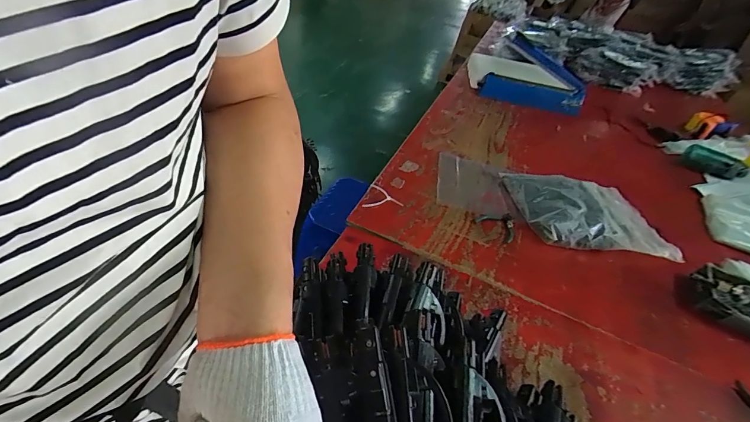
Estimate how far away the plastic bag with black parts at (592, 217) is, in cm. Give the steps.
Edges: (501, 174), (683, 261)
True span ≈ 54.3 cm
Span in pixels = √((683 − 501)² + (261 − 174)²) = 202 px
Focal length ≈ 370 px
Depth = focal length × true span ÷ span in pixels = 370 × 54.3 ÷ 202 = 99.5 cm
